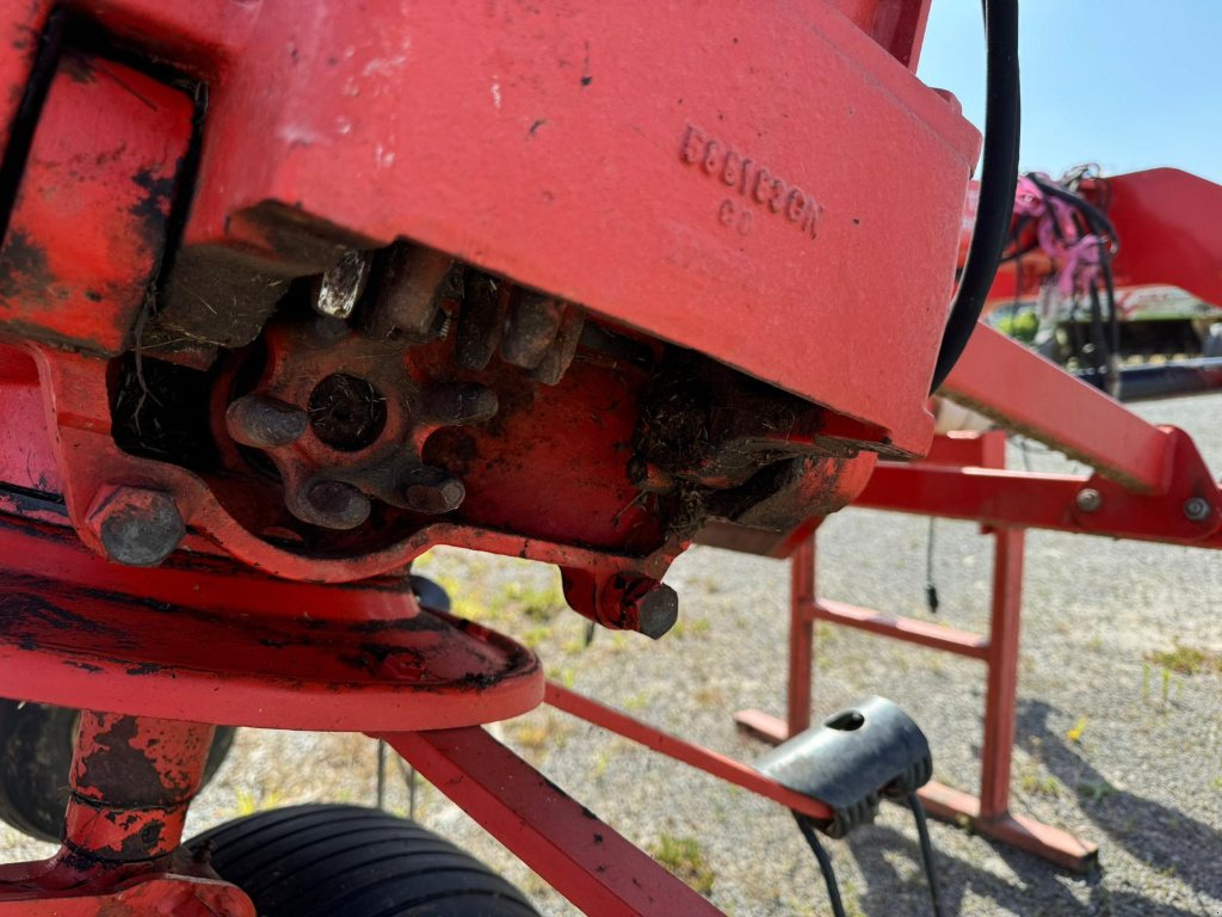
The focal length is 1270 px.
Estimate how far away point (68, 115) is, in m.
0.34
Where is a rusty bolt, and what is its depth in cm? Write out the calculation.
Position in the image: (136, 524)
Endpoints: (90, 512), (183, 537)
Size in the image = sqrt((183 - 90)^2 + (537 - 512)^2) = 96 px
True size: about 2.8 cm
Depth = focal length * true size / size in the image = 1270 * 2.8 / 96 = 37.0 cm
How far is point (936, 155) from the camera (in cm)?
39.8
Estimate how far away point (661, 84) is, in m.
0.35
